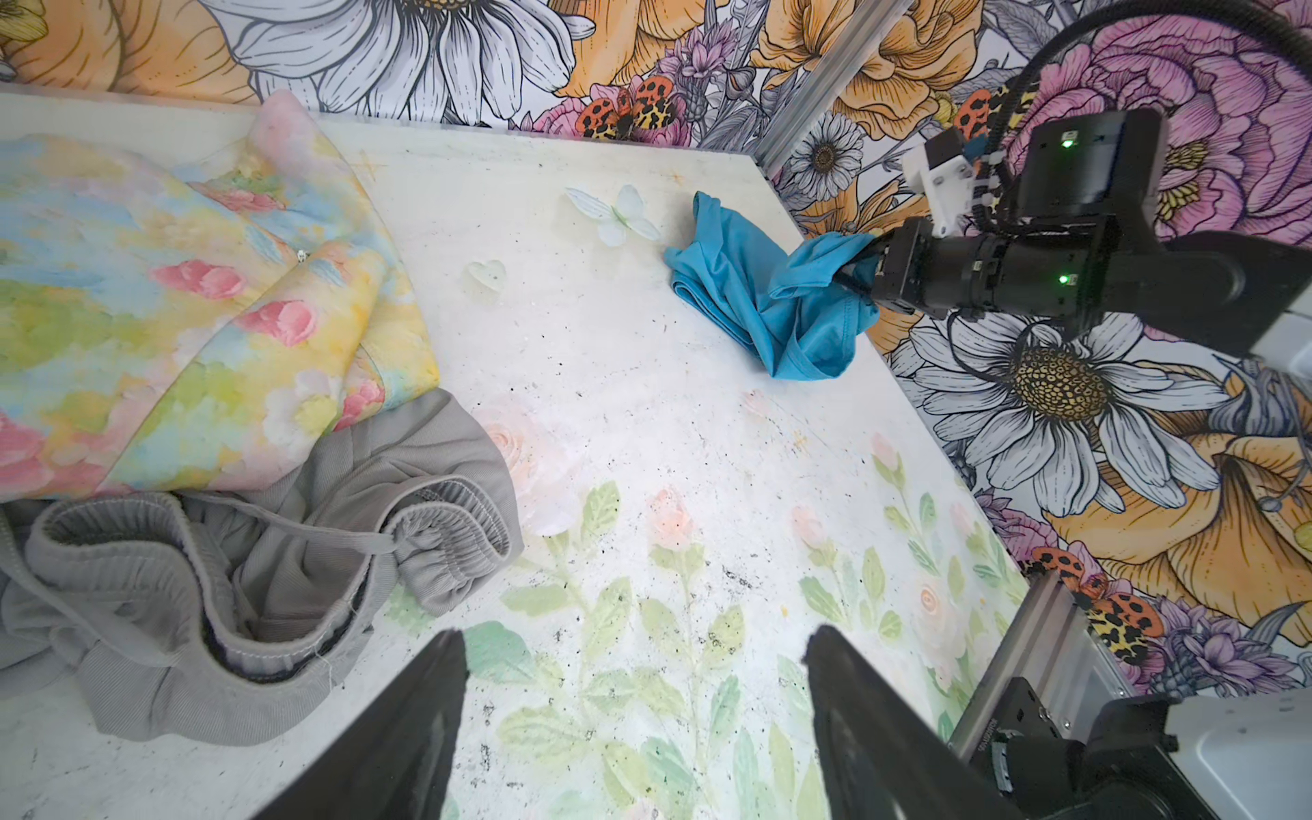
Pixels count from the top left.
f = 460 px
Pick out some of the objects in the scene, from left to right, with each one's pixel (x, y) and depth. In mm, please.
1. yellow floral cloth: [161, 329], 211 mm
2. gray fabric garment: [226, 619], 191 mm

